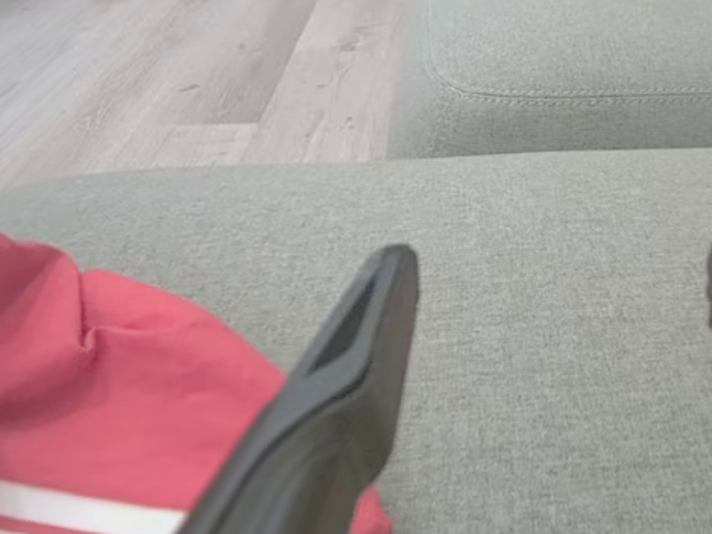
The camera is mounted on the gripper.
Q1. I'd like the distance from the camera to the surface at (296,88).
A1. Close to 138.0 cm.

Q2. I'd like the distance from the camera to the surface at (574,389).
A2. Close to 23.5 cm.

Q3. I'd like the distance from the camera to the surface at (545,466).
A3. Close to 21.5 cm.

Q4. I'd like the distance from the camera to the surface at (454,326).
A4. Close to 27.0 cm.

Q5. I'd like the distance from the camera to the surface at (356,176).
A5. Close to 38.1 cm.

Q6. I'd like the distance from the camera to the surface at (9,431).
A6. Close to 23.3 cm.

